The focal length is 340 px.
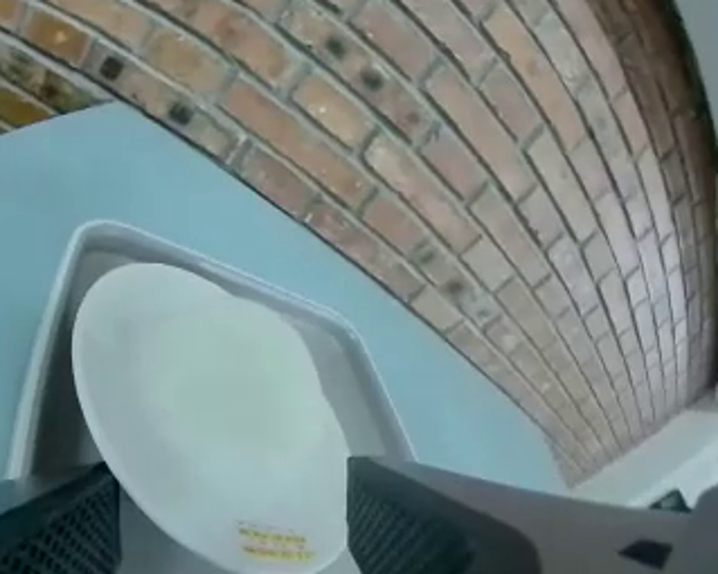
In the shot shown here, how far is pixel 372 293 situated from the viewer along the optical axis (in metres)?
0.518

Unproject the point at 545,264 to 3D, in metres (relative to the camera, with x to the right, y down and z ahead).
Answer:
(0.345, -0.041, 0.638)

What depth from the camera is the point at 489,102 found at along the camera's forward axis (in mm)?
457

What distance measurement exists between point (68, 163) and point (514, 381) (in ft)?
3.026

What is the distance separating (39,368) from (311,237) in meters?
0.428

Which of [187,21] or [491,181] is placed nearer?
[187,21]

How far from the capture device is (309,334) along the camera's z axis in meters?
0.252

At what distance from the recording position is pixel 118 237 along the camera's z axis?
14.2 cm

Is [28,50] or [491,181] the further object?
[491,181]

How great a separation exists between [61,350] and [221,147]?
38.3cm

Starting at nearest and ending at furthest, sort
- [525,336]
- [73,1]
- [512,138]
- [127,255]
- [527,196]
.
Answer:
[127,255] → [73,1] → [512,138] → [527,196] → [525,336]

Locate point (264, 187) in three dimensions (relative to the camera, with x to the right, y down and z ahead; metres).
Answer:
(-0.125, -0.139, 0.450)

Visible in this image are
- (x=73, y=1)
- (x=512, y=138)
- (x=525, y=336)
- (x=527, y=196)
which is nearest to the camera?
(x=73, y=1)

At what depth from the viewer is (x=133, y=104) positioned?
1.122ft

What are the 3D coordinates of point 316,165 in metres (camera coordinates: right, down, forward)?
(-0.052, -0.165, 0.451)

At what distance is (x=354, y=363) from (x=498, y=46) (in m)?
0.449

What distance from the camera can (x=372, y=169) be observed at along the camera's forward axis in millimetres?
473

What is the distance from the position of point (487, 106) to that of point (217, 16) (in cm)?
36.8

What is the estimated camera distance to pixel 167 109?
0.359 metres

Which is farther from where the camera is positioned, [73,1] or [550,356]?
[550,356]

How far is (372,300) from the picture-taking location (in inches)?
19.49

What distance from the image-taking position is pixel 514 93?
0.457 meters

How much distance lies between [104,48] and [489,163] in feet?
1.798
